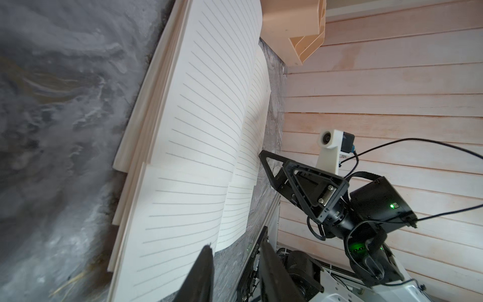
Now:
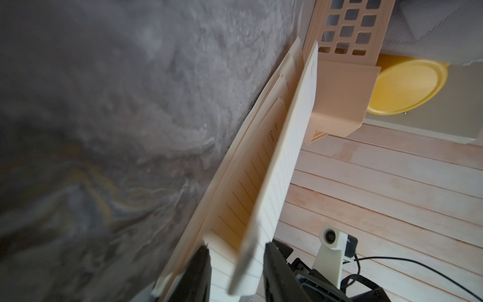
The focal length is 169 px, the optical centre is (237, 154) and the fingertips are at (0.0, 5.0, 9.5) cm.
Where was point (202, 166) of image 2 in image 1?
[116, 69]
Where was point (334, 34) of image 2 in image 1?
out of view
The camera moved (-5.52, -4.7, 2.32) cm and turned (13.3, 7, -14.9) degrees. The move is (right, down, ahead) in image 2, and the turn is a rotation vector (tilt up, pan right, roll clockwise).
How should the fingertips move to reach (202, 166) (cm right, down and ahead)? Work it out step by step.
Same point in image 1: (116, 69)
Lens distortion: small
Corrected for the turn = (116, 69) rotated by (-13.3, -7, 14.9) degrees = (119, 79)
Shift in y = 79 − 166 = -87 px
Pixels from centre = 79 − 154 = -75 px
Depth = (focal length × move down − pixels from centre × move ahead) ÷ shift = (169 × (-4.7) − (-75) × 2.32) ÷ (-87) = (-794.3 − (-174)) ÷ (-87) = -620.3 ÷ (-87) = 7.1 cm
Right of the camera = (x − centre x) × depth ÷ focal length = (202 − 237) × 7.1 ÷ 169 = -1.5 cm
Down from the camera = (y − centre y) × depth ÷ focal length = (166 − 154) × 7.1 ÷ 169 = 0.5 cm
From the fingertips = (right, down, depth) − fingertips = (-1.5, 0.5, 7.1) − (0.0, 5.0, 9.5) = (-1.5, -4.5, -2.4) cm
Is that point where the fingertips would close? no
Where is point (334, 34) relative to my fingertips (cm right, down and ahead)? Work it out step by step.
Same point in image 1: out of view, so can't triangulate
Depth ≈ 22.1 cm
Right of the camera ≈ 12.7 cm
Down from the camera ≈ -14.7 cm
From the fingertips = (right, down, depth) − fingertips = (12.7, -14.7, 22.1) − (0.0, 5.0, 9.5) = (12.7, -19.7, 12.6) cm
Is that point where the fingertips would close? no
